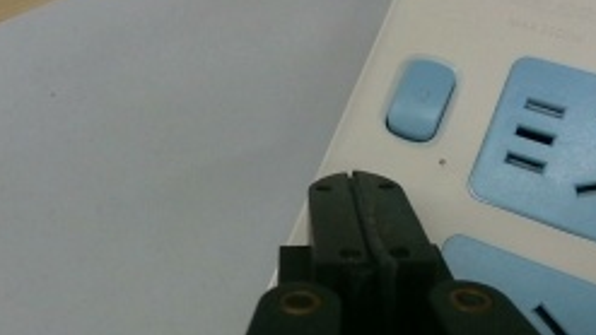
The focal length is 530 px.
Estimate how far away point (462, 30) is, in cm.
11.8
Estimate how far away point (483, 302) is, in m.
0.069
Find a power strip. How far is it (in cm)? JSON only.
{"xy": [532, 102], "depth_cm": 11.0}
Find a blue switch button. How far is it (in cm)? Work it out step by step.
Location: (423, 90)
Endpoints: (406, 139), (434, 62)
Size in pixels = √((434 − 406)² + (139 − 62)²) = 82 px
Real size ≈ 1.9 cm
Depth = focal length × real size ÷ size in pixels = 530 × 1.9 ÷ 82 = 12.3 cm
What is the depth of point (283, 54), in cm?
16.1
